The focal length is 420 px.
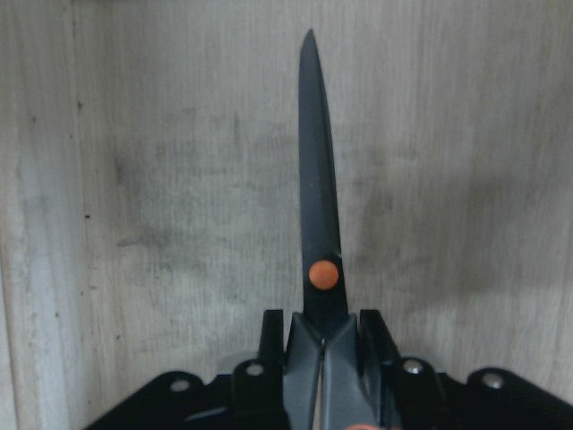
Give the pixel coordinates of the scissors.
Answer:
(319, 225)

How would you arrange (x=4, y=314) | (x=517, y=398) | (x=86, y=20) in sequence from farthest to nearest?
(x=86, y=20) > (x=4, y=314) > (x=517, y=398)

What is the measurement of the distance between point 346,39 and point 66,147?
4.54 inches

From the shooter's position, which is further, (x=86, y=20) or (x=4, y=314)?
(x=86, y=20)

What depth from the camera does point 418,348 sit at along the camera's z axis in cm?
18.1

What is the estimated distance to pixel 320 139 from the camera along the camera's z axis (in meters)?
0.153

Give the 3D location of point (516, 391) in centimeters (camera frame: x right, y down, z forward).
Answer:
(5.4, 4.3, 10.1)

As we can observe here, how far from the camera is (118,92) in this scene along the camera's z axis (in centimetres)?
16.5

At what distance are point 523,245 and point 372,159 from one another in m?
0.073

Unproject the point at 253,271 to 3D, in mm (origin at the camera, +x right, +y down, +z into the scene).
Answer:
(-17, 24, 177)

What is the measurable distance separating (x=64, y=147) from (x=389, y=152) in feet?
0.413

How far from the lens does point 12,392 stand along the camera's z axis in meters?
0.143

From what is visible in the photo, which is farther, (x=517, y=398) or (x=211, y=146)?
(x=211, y=146)

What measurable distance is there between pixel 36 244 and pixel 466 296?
0.557 feet

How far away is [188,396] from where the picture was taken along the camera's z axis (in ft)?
0.329

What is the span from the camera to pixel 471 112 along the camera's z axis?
0.533 ft

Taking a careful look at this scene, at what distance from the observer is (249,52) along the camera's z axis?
16.0cm

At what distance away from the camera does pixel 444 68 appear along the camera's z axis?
6.27 inches
